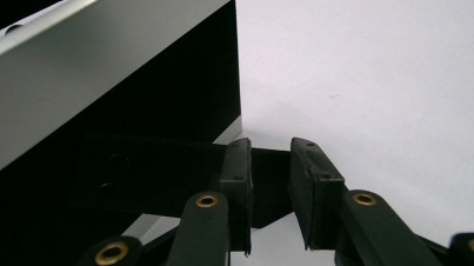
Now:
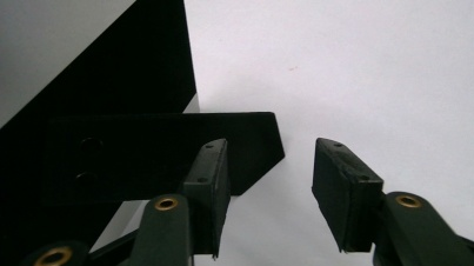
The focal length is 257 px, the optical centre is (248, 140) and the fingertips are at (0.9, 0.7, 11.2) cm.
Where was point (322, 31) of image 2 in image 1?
[369, 58]
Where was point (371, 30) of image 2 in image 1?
[422, 60]
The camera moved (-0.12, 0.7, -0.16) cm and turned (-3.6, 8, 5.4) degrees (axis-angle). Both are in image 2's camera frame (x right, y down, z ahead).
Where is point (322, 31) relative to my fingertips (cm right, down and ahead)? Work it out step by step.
In image 1: (369, 58)
Lens distortion: small
Without the rotation = (369, 58) rotated by (3.6, -8, -5.4) degrees = (321, 35)
Shift in y = 35 - 31 = 4 px, too small to triangulate
Depth: about 27.2 cm
Right of the camera: about 7.9 cm
Down from the camera: about -11.7 cm
Offset = (right, down, depth) - fingertips = (7.9, -11.7, 27.2) - (0.9, 0.7, 11.2) = (7.0, -12.4, 16.0) cm
Is that point where the fingertips would close? no
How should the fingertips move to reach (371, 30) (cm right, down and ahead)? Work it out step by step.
In image 1: (422, 60)
Lens distortion: small
Without the rotation = (422, 60) rotated by (3.6, -8, -5.4) degrees = (369, 35)
Shift in y = 35 - 30 = 5 px, too small to triangulate
Depth: about 26.3 cm
Right of the camera: about 12.6 cm
Down from the camera: about -11.5 cm
Offset = (right, down, depth) - fingertips = (12.6, -11.5, 26.3) - (0.9, 0.7, 11.2) = (11.7, -12.2, 15.1) cm
Is that point where the fingertips would close? no
